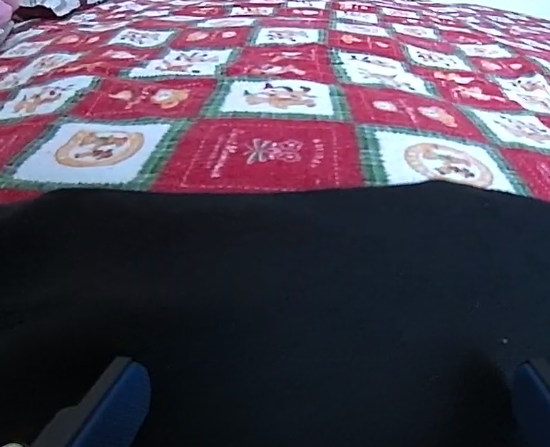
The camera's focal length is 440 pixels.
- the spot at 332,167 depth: 21 cm
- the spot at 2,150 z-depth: 23 cm
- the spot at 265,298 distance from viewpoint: 11 cm
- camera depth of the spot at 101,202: 15 cm
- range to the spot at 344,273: 12 cm
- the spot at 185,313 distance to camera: 11 cm
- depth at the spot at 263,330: 11 cm
